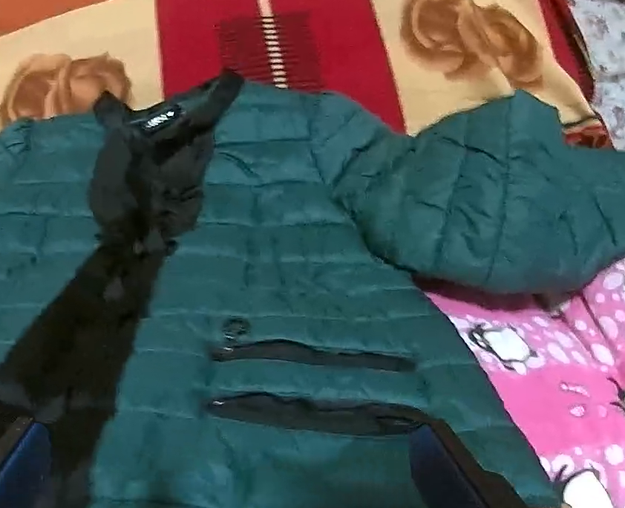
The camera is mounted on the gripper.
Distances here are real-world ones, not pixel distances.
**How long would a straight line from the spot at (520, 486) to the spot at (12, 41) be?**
About 735 mm

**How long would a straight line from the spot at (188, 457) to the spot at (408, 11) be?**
About 542 mm

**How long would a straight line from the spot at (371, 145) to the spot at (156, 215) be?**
About 220 mm

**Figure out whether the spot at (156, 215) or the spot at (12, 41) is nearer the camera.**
The spot at (156, 215)

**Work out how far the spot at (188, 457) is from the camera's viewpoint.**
About 174 mm

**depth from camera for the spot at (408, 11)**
About 509 mm

